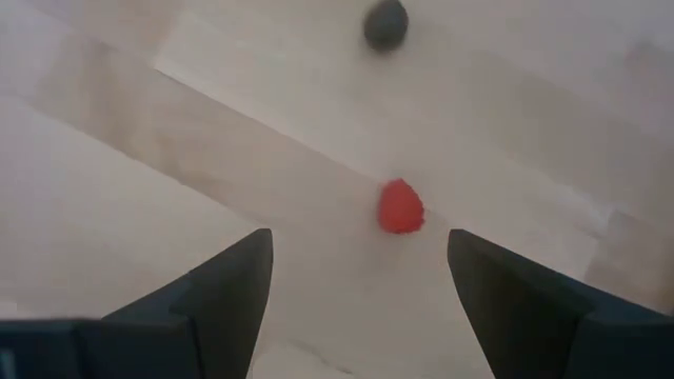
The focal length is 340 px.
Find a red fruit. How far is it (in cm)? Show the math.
Pixel: (400, 206)
Edges: (400, 179), (400, 233)
Size in the image = 233 - 179 = 54 px
Physical size ≈ 2.8 cm
Depth = focal length * physical size / size in the image = 340 * 2.8 / 54 = 17.6 cm
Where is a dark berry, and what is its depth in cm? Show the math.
Pixel: (384, 24)
Edges: (362, 26), (408, 26)
Size in the image = 408 - 362 = 46 px
Physical size ≈ 2.6 cm
Depth = focal length * physical size / size in the image = 340 * 2.6 / 46 = 19.2 cm
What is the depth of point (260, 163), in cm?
18.7
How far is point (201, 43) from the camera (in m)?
0.19
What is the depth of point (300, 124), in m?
0.19
